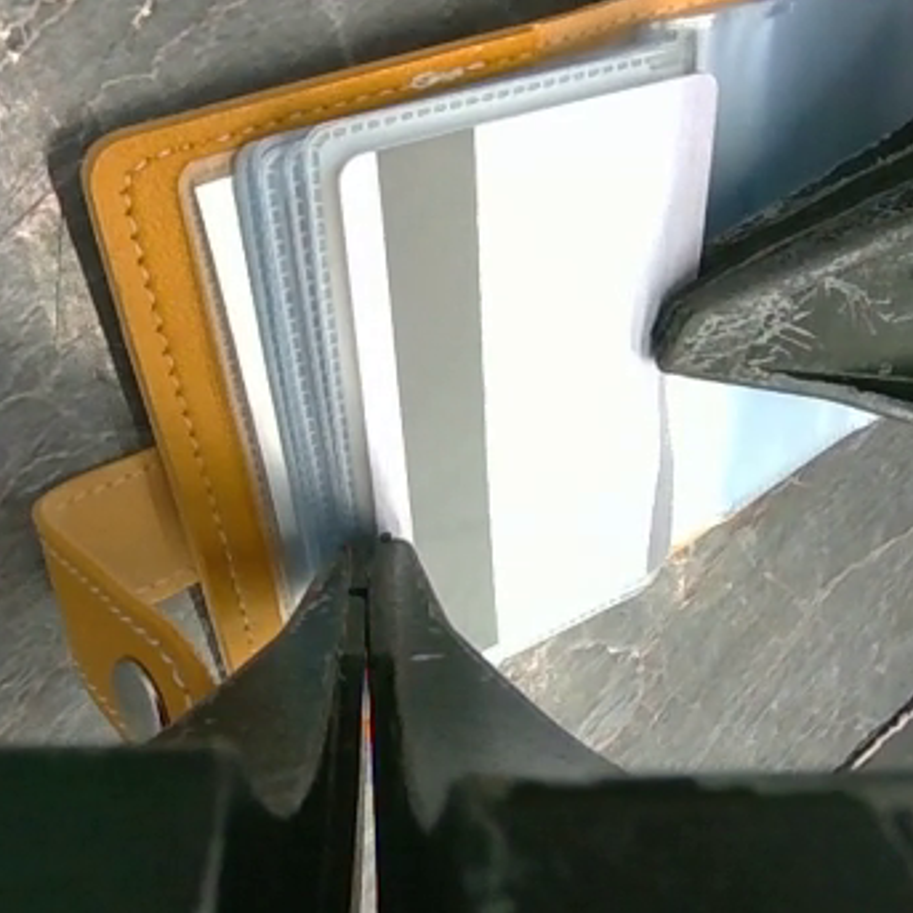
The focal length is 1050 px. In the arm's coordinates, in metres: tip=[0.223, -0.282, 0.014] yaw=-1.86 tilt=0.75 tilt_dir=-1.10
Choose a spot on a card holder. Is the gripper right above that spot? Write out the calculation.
Card holder: pixel (166, 520)
Spot straight below the gripper: (334, 545)
Offset right in the picture ≈ -0.027 m
Offset up in the picture ≈ 0.014 m
Picture right, in the arm's axes = (cos(yaw), sin(yaw)) = (cos(-1.86), sin(-1.86)) = (-0.285, -0.958)
Picture up, in the arm's axes = (-sin(yaw), cos(yaw)) = (0.958, -0.285)
Move = offset right × picture right + offset up × picture up = -0.027 × (-0.285, -0.958) + 0.014 × (0.958, -0.285) = (0.021, 0.022) m
New position = tip + move = (0.223, -0.282) + (0.021, 0.022) = (0.244, -0.260) m
Distance to move = √(0.021² + 0.022²) = 0.030 m
Lined up (within 0.02 m)? 0.030 ≥ 0.02, so no
